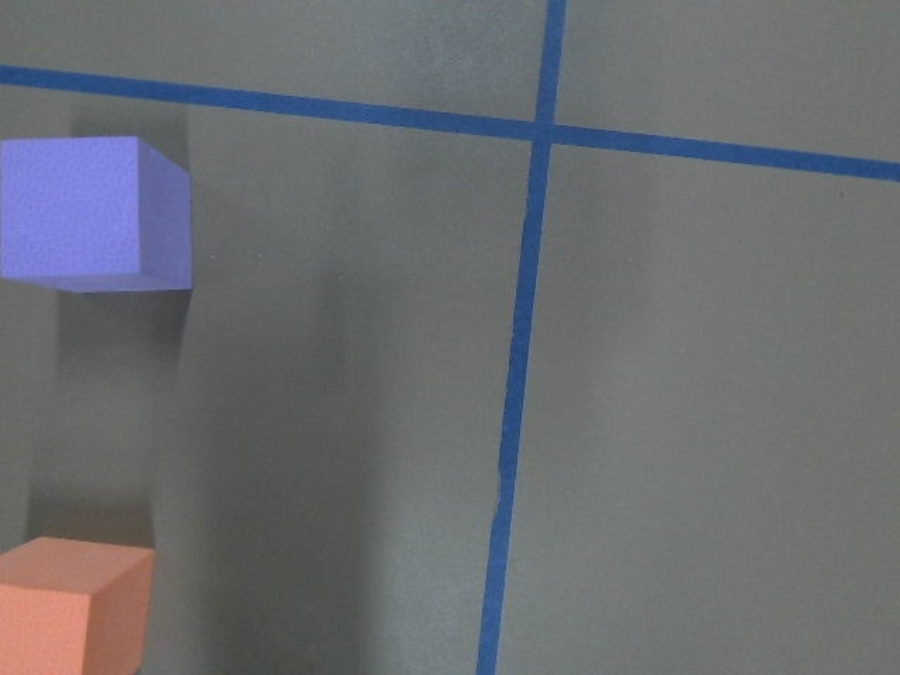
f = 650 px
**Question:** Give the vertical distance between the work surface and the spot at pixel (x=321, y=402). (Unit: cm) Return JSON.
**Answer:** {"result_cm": 0.0}

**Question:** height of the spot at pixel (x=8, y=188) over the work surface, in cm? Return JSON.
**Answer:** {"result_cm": 5.8}

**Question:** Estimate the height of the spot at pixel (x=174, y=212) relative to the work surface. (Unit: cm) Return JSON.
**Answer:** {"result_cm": 2.1}

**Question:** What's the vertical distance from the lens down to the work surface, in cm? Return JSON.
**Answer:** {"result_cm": 34.2}

